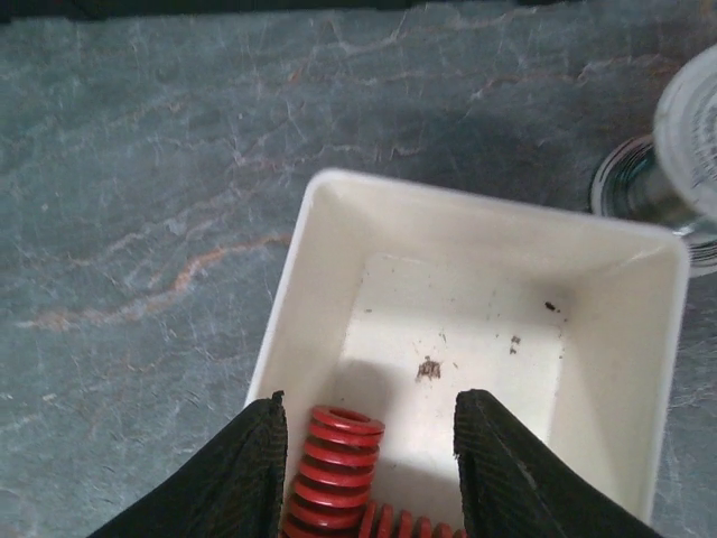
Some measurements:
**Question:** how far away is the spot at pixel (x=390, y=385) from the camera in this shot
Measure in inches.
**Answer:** 7.2 in

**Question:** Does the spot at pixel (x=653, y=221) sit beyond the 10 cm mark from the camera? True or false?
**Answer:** true

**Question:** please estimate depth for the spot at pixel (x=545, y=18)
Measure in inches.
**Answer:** 8.1 in

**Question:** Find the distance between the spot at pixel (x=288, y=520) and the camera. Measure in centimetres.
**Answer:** 15.5 cm

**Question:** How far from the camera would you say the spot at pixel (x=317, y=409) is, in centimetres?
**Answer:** 16.5 cm

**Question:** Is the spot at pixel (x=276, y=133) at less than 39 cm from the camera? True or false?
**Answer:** true

